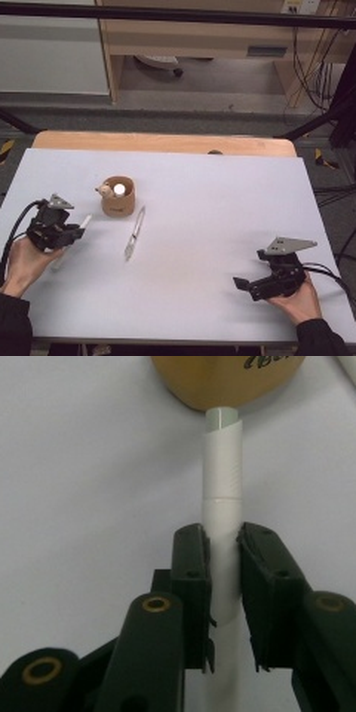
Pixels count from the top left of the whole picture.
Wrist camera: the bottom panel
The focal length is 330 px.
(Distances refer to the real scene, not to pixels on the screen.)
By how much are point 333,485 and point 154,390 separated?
10.4 centimetres

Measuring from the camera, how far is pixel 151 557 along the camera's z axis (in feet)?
0.486

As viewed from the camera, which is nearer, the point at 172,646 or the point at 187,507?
the point at 172,646

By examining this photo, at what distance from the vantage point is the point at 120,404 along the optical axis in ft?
0.573

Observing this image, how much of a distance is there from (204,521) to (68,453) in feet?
0.311

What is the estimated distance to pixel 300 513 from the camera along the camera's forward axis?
0.502 feet

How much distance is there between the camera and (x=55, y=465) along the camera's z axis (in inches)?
6.45

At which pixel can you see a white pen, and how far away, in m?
[220, 502], 0.099 m

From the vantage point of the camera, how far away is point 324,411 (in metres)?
0.170

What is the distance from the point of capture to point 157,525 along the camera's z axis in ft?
0.501

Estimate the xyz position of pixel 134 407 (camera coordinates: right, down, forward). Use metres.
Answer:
(-0.023, -0.066, 0.174)

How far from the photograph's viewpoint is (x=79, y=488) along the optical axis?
0.160 meters

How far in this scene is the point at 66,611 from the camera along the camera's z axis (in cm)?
14.2

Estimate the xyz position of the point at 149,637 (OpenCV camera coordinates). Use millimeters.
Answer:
(-5, 19, 63)

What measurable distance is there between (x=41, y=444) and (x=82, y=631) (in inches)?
3.72

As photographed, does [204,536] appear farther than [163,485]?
No

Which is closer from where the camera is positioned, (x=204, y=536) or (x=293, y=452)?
(x=204, y=536)

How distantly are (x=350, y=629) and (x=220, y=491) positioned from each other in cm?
5.2
